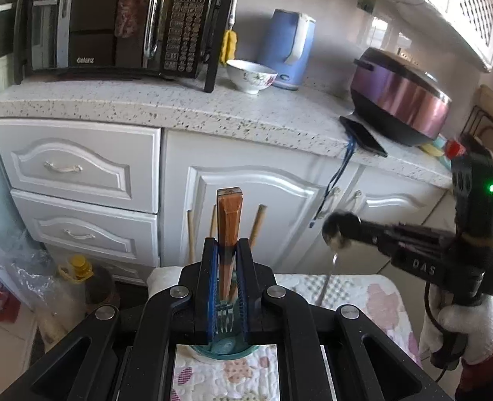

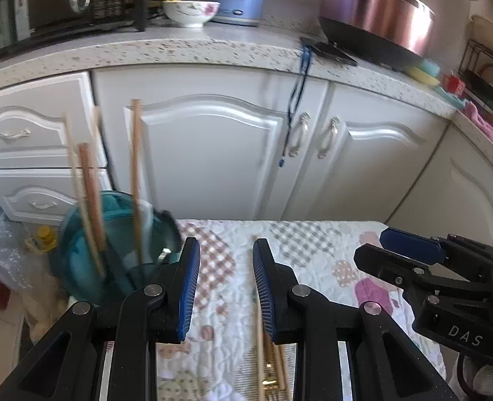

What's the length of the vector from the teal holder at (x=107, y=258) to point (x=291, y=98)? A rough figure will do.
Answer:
38cm
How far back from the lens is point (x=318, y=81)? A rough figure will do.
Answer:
40cm
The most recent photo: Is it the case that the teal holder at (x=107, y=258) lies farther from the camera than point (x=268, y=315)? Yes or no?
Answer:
yes
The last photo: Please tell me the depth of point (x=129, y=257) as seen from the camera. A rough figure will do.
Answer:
25cm
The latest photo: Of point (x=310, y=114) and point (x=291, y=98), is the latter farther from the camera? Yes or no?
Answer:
no
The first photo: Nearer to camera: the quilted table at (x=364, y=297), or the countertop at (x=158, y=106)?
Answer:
the countertop
